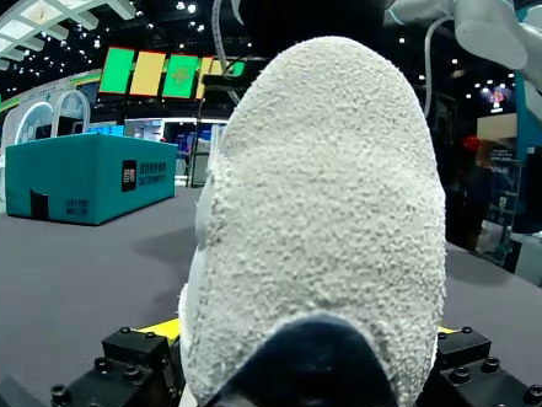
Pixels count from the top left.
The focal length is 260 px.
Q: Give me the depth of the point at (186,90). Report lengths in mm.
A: approximately 4942mm
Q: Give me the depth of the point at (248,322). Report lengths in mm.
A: approximately 50mm
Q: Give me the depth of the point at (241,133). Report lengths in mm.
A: approximately 64mm
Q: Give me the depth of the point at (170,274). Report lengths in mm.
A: approximately 215mm
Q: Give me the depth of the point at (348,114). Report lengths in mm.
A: approximately 61mm
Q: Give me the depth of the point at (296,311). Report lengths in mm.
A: approximately 49mm
